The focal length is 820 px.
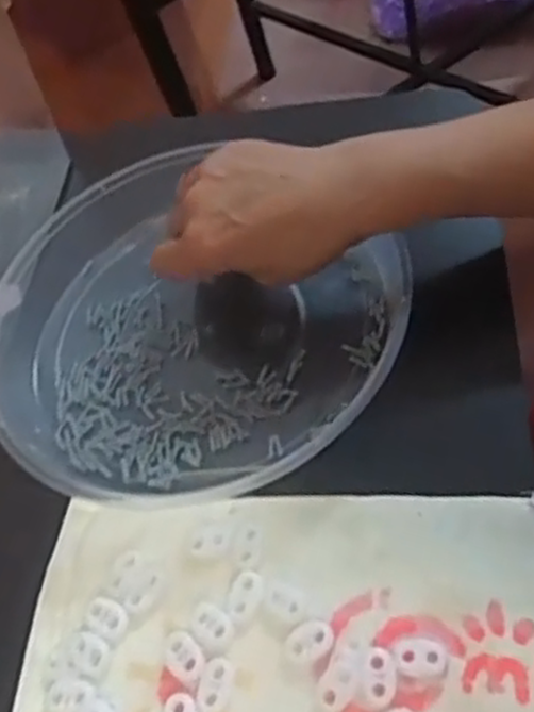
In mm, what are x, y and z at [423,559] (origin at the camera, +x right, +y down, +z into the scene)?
(74, 92, 386)

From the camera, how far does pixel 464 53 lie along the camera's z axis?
170.2 centimetres

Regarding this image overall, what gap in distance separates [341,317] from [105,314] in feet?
0.477

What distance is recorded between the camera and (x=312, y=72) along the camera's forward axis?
1.760 meters

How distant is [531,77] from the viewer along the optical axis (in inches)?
66.35

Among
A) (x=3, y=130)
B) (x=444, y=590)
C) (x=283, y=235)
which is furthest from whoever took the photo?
(x=3, y=130)

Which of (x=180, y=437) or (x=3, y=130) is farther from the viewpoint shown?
(x=3, y=130)

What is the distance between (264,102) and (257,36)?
6.72 inches

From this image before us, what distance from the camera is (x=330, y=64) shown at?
174.0 cm

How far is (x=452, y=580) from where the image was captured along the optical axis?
1.243ft

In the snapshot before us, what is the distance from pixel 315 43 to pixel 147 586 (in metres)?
1.496

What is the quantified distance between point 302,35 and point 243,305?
135.3 cm

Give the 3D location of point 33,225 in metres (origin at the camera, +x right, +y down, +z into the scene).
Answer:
(-0.157, -0.092, 0.571)

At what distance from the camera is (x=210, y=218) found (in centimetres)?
41.3

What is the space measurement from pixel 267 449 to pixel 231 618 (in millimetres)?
85

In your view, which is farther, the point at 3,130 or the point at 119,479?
the point at 3,130

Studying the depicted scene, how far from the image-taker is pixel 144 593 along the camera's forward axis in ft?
1.329

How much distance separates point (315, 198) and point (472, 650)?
0.724ft

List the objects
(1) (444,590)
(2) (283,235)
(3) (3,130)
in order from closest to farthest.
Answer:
(1) (444,590) → (2) (283,235) → (3) (3,130)

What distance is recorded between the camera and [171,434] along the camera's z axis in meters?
0.453

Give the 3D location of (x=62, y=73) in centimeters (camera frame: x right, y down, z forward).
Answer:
(-28.9, -40.4, 115.5)

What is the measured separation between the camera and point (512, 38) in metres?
1.664

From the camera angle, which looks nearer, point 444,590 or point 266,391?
point 444,590
